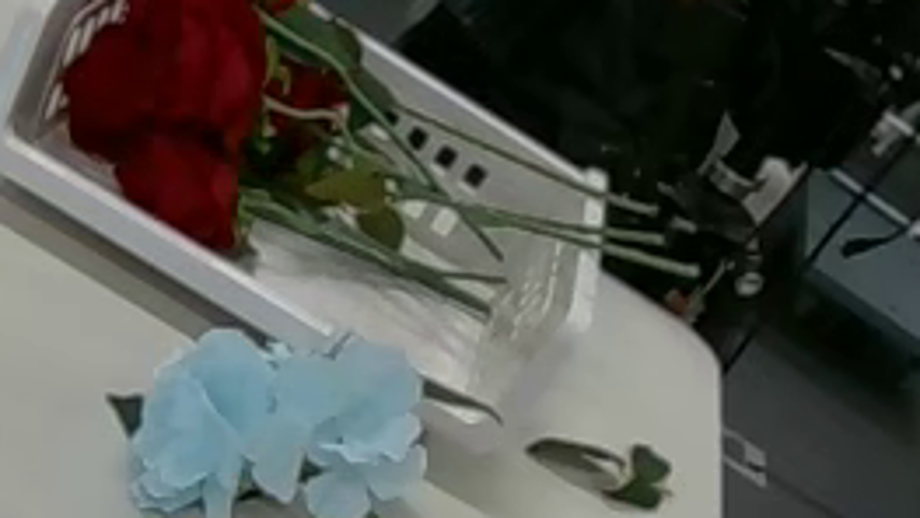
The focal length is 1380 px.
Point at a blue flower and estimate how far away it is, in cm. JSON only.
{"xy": [201, 425], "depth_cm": 65.5}
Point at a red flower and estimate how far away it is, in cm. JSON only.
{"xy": [183, 183], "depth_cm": 80.4}
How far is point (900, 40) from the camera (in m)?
1.086
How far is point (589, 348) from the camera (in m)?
1.065
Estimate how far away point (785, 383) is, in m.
3.294
